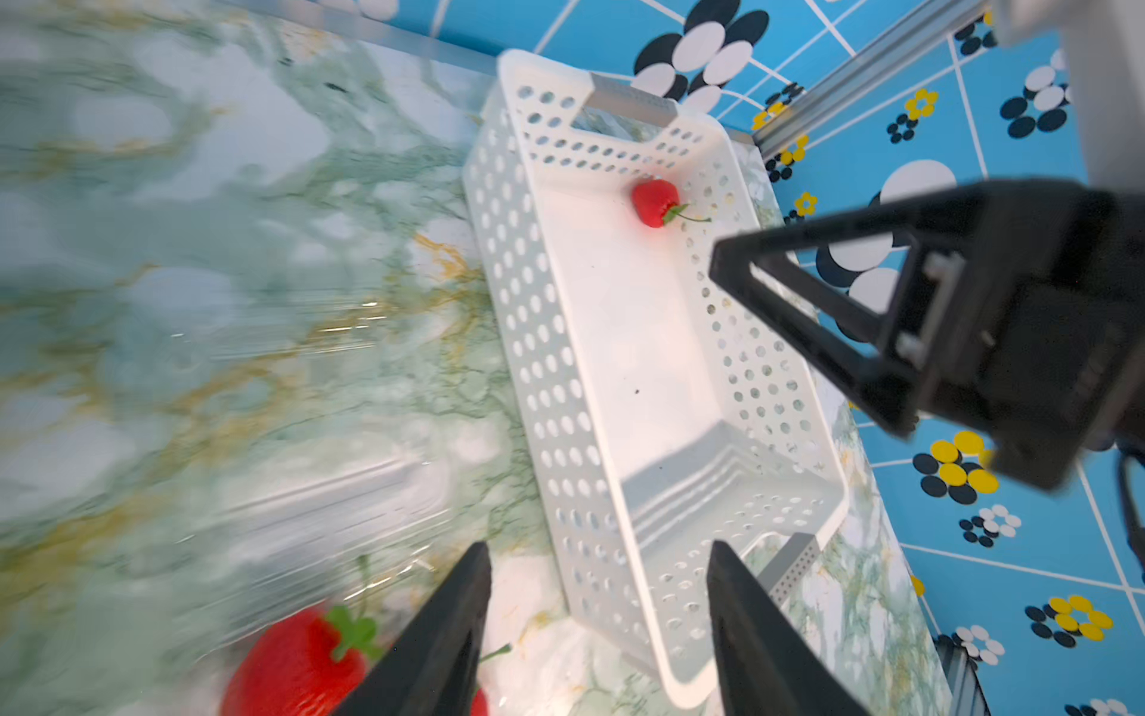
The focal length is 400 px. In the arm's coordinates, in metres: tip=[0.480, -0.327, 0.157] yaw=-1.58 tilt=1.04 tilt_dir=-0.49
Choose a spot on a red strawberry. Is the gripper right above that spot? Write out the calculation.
Red strawberry: at (304, 664)
Spot straight below the gripper: (420, 540)
Error right in the picture ≈ -0.041 m
Error up in the picture ≈ -0.034 m
Picture right, in the arm's axes = (cos(yaw), sin(yaw)) = (cos(-1.58), sin(-1.58)) = (-0.009, -1.000)
Picture up, in the arm's axes = (-sin(yaw), cos(yaw)) = (1.000, -0.009)
Move = error right · picture right + error up · picture up = -0.041 · (-0.009, -1.000) + (-0.034) · (1.000, -0.009) = (-0.034, 0.041) m
Target = tip + move = (0.480, -0.327) + (-0.034, 0.041) = (0.446, -0.286) m
Distance to move = √((-0.034)² + 0.041²) = 0.053 m
Lined up (within 0.02 m)? 0.053 ≥ 0.02, so no
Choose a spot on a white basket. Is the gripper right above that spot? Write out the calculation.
White basket: at (670, 404)
Spot straight below the gripper: (420, 540)
Error right in the picture ≈ 0.180 m
Error up in the picture ≈ 0.090 m
Picture right, in the arm's axes = (cos(yaw), sin(yaw)) = (cos(-1.58), sin(-1.58)) = (-0.009, -1.000)
Picture up, in the arm's axes = (-sin(yaw), cos(yaw)) = (1.000, -0.009)
Move = error right · picture right + error up · picture up = 0.180 · (-0.009, -1.000) + 0.090 · (1.000, -0.009) = (0.088, -0.181) m
Target = tip + move = (0.480, -0.327) + (0.088, -0.181) = (0.568, -0.508) m
Distance to move = √(0.088² + (-0.181)²) = 0.201 m
Lined up (within 0.02 m)? 0.201 ≥ 0.02, so no
